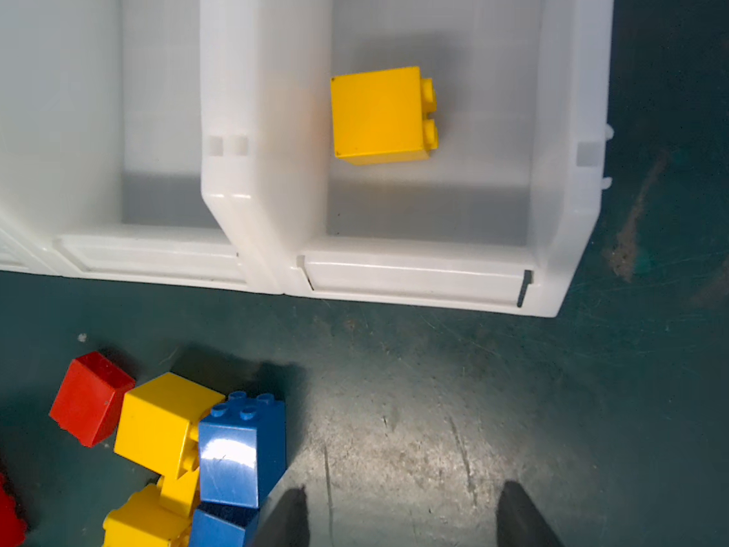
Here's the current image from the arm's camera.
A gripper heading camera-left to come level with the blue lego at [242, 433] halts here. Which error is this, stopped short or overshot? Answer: Stopped short
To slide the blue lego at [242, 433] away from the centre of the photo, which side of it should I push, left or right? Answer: Right
